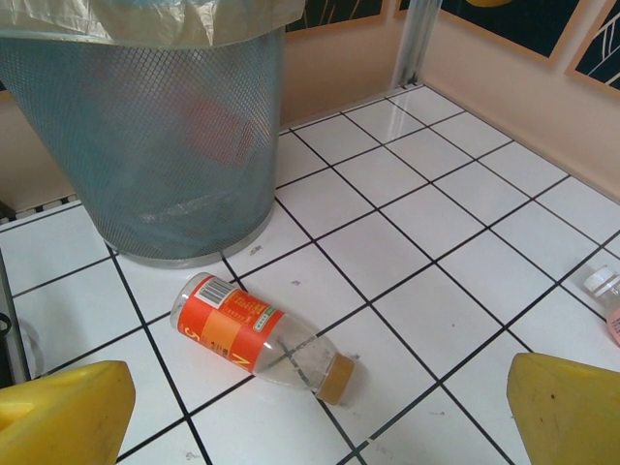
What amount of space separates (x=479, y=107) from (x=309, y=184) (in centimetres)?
39.0

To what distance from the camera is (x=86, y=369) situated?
8.4cm

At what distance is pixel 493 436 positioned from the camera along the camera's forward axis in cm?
32.0

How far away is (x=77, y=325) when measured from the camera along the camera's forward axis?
1.188 feet

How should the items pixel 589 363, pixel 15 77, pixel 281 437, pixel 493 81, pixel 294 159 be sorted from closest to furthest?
1. pixel 15 77
2. pixel 281 437
3. pixel 589 363
4. pixel 294 159
5. pixel 493 81

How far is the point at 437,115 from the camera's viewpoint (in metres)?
0.649

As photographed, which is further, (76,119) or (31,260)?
(31,260)

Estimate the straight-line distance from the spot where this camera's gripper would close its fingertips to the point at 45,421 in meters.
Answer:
0.055

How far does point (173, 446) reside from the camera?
0.987ft

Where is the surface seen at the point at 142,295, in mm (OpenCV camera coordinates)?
(-170, 60, 388)

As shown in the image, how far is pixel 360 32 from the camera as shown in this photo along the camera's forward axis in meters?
0.653

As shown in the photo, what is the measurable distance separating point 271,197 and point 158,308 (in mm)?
173

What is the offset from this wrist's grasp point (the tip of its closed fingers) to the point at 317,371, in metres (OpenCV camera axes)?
(0.004, 0.076, 0.218)

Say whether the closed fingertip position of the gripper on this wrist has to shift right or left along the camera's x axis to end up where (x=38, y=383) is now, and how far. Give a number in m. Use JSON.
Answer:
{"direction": "left", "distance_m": 0.058}

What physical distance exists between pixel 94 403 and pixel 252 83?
0.265 m

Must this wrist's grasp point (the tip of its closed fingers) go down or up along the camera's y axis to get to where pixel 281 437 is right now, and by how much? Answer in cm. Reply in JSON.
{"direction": "down", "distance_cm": 12.9}

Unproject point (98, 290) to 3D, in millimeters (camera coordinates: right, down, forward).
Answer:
(-216, 55, 389)

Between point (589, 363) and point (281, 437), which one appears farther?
point (589, 363)

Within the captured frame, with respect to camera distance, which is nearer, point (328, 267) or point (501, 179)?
point (328, 267)

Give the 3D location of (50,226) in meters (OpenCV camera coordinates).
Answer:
(-0.301, -0.012, 0.441)

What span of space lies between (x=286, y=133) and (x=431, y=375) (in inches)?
15.78

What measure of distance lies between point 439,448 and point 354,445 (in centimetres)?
7.1

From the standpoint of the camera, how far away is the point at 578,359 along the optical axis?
371 mm

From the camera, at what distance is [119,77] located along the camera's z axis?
0.238 metres

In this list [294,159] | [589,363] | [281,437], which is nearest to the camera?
[281,437]

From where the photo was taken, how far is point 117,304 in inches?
14.93

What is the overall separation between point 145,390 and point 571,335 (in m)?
0.415
